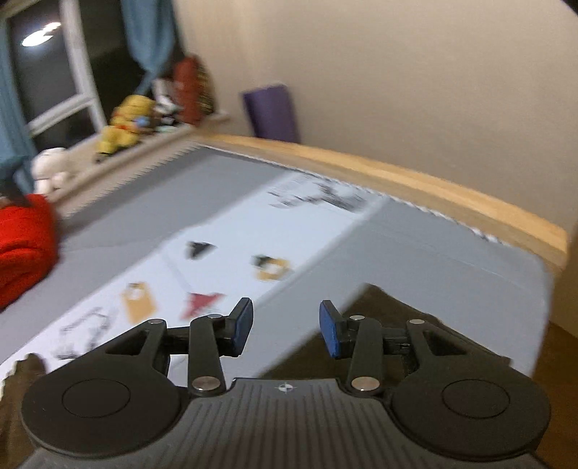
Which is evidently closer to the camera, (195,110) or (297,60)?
(297,60)

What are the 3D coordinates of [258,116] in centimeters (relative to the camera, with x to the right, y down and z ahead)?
(-13.1, -59.7, 118.1)

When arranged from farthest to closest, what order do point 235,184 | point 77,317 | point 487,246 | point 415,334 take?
1. point 235,184
2. point 77,317
3. point 487,246
4. point 415,334

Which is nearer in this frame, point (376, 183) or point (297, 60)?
point (376, 183)

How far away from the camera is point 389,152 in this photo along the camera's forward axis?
940 mm

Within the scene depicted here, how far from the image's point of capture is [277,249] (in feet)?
1.601

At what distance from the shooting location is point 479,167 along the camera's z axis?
675 mm

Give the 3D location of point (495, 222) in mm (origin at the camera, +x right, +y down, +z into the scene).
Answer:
(354, -35, 357)

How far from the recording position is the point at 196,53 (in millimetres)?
1121

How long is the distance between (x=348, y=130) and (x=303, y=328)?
942mm

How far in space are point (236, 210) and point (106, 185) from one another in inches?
35.18

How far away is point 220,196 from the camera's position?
0.735 m

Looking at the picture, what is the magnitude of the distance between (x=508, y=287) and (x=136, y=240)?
2.632ft

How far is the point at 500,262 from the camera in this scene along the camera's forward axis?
13.16 inches

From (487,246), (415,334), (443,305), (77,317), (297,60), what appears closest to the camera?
(415,334)

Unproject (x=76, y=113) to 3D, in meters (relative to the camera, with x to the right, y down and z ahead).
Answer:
(-1.567, -0.968, 1.403)

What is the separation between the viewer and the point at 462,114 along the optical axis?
63.1cm

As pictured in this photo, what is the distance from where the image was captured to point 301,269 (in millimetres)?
432

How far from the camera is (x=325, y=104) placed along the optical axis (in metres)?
1.056

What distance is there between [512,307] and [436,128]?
2.235 feet

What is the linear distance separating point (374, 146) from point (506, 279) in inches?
31.52

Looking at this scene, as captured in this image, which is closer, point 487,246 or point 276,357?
point 276,357

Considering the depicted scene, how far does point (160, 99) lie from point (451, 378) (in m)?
1.638
